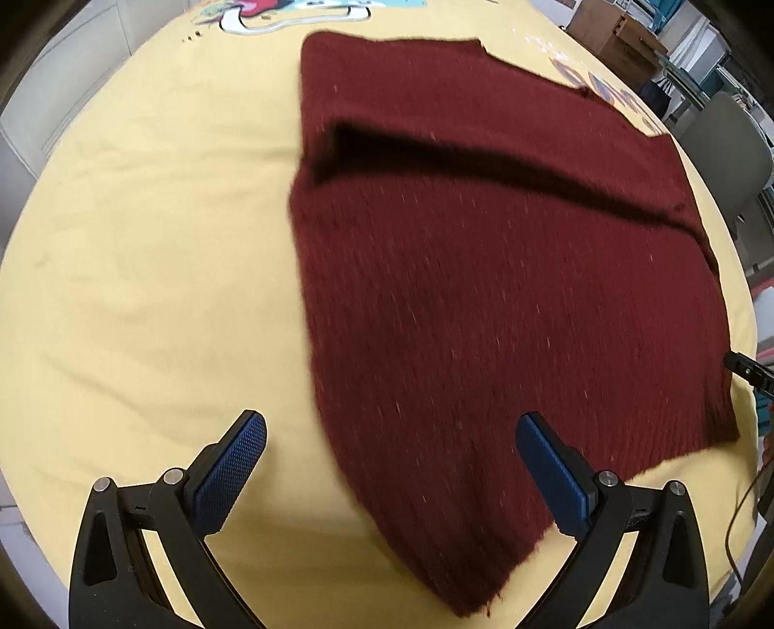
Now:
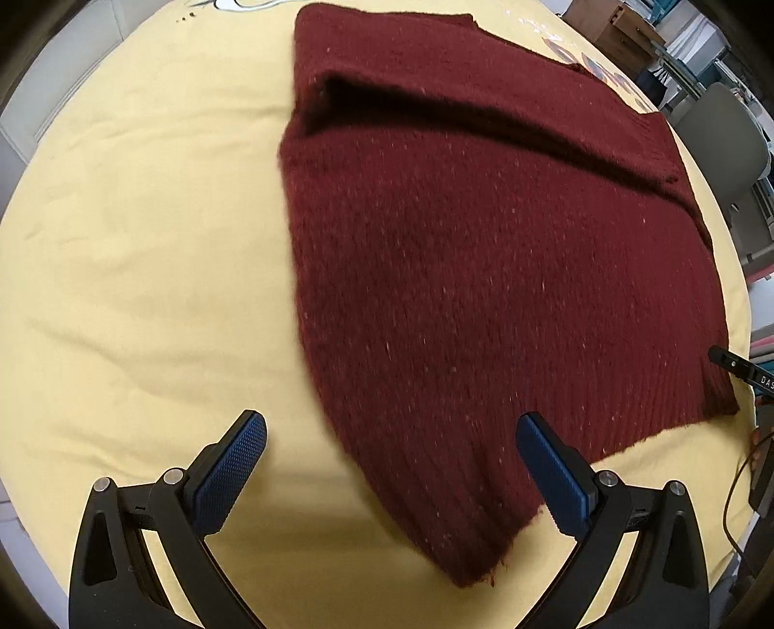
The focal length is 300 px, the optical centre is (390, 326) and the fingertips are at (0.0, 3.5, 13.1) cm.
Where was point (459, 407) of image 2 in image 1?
[464, 459]
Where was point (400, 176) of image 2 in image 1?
[410, 234]
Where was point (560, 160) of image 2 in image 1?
[570, 201]
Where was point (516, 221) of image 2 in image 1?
[525, 276]
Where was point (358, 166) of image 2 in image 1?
[368, 222]
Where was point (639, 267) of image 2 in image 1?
[645, 309]
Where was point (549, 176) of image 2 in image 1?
[558, 221]
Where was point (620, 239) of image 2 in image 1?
[627, 282]
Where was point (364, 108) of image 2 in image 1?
[375, 154]
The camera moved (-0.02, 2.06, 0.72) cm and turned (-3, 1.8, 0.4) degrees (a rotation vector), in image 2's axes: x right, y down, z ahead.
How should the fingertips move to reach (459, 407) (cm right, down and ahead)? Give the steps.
Same point in image 1: (464, 459)
Lens distortion: too large to triangulate
Depth by eye: about 12.1 cm
Right of the camera: about 2.9 cm
Down from the camera: about 3.4 cm
From the fingertips = (right, down, depth) - fingertips = (2.9, 3.4, 12.1) - (0.0, 3.5, 13.1) = (2.9, -0.1, -1.0) cm
Between the fingers? maybe
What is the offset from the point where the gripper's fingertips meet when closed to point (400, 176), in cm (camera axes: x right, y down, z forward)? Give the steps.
Same point in image 1: (410, 234)
Lens distortion: too large to triangulate
Depth by eye: about 13.6 cm
Right of the camera: about 0.5 cm
Down from the camera: about -7.4 cm
From the fingertips = (right, down, depth) - fingertips = (0.5, -7.4, 13.6) - (0.0, 3.5, 13.1) = (0.5, -10.9, 0.5) cm
Between the fingers? no
